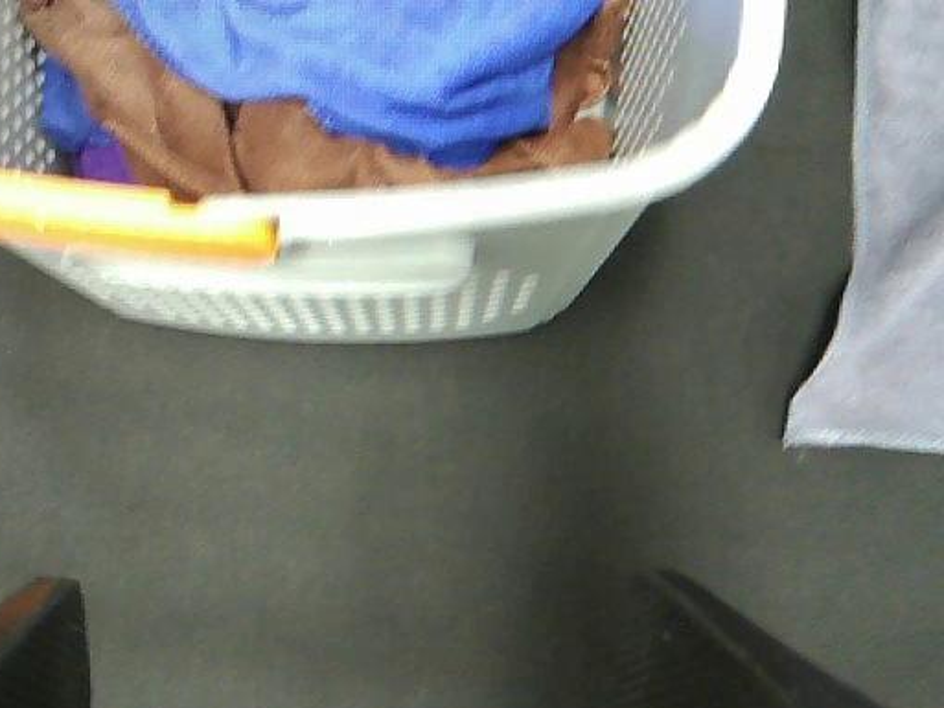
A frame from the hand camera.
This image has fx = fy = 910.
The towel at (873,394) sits 34.6 cm from the gripper's fingertips.
